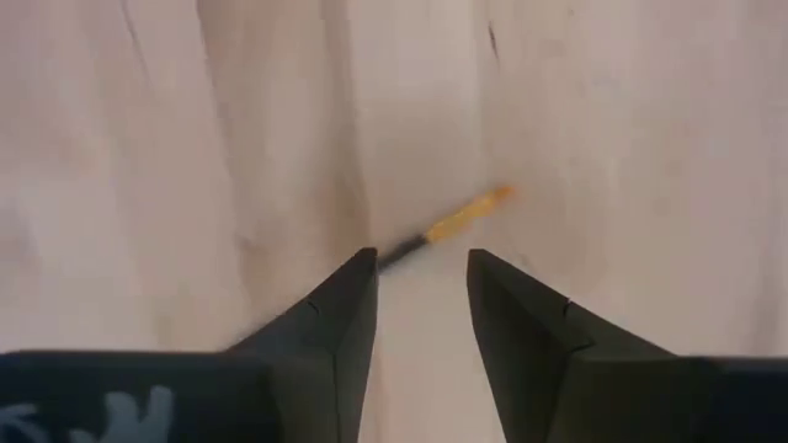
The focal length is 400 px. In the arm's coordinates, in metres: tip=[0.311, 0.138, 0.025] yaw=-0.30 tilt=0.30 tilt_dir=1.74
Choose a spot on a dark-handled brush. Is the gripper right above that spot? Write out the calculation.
Dark-handled brush: pixel (458, 222)
Where the gripper would land: (433, 266)
Gap right in the picture ≈ 0.009 m
Gap up in the picture ≈ 0.016 m
Picture right, in the arm's axes = (cos(yaw), sin(yaw)) = (cos(-0.30), sin(-0.30)) = (0.955, -0.296)
Picture up, in the arm's axes = (-sin(yaw), cos(yaw)) = (0.296, 0.955)
Move = gap right × picture right + gap up × picture up = 0.009 × (0.955, -0.296) + 0.016 × (0.296, 0.955) = (0.013, 0.013) m
Target = tip + move = (0.311, 0.138) + (0.013, 0.013) = (0.324, 0.151) m
Distance to move = √(0.013² + 0.013²) = 0.018 m
Lined up (within 0.02 m)? 0.018 < 0.02, so yes
